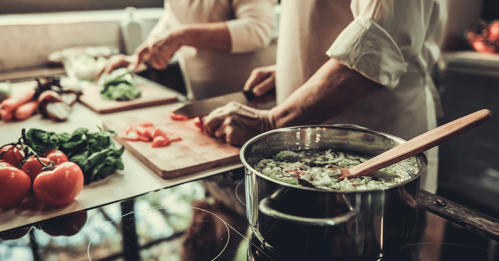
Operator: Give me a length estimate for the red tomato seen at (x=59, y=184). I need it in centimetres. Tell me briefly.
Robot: In real life, the red tomato seen at (x=59, y=184) is about 7.2 cm long.
